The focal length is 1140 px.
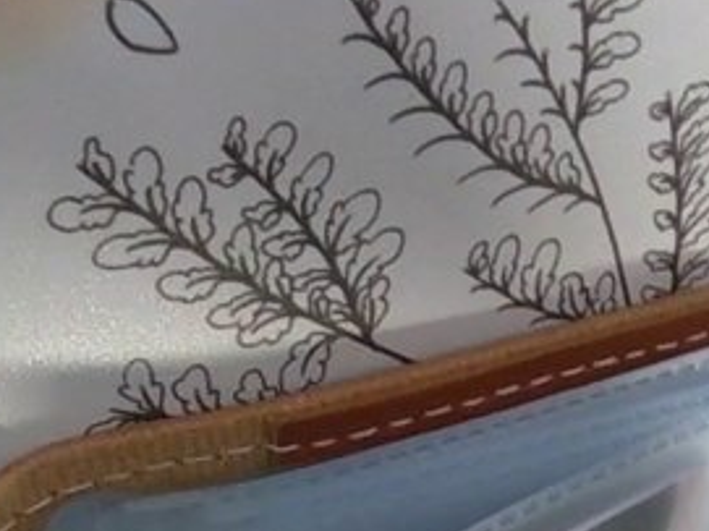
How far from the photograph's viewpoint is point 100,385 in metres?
0.08

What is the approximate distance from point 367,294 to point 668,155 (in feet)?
0.09

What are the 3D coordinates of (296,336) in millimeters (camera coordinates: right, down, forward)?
(-4, 5, 82)

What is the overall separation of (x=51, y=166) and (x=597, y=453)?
0.05 m

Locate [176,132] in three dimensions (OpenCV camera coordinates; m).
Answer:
(-0.011, -0.008, 0.071)

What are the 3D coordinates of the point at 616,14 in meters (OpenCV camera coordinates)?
(0.018, -0.017, 0.079)

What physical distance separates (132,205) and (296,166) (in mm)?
11

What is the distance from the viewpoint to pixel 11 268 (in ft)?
0.23

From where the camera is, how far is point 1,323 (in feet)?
0.24

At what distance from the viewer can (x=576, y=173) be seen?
8.4cm

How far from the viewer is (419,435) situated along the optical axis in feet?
0.29

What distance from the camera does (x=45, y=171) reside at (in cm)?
7.0

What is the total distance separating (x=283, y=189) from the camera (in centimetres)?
7.6

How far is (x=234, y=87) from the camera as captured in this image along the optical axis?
0.07 meters

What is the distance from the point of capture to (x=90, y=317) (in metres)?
0.07

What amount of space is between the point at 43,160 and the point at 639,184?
4.4 centimetres

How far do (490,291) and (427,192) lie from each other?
0.01 meters
